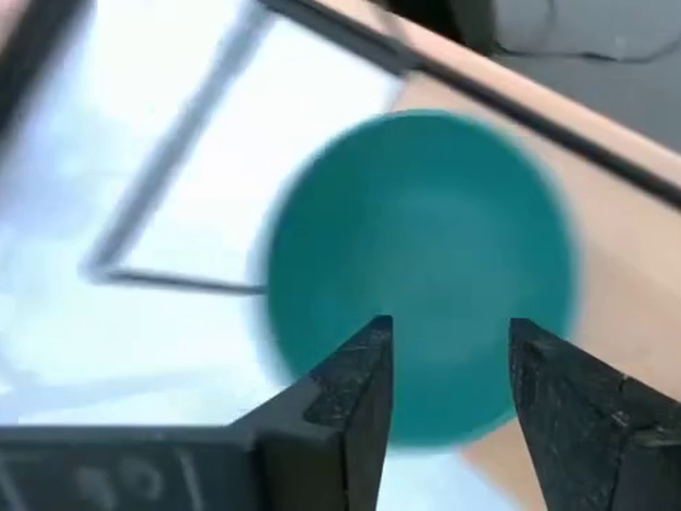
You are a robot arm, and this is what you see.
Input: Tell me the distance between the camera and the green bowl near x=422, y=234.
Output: ~11.7 in
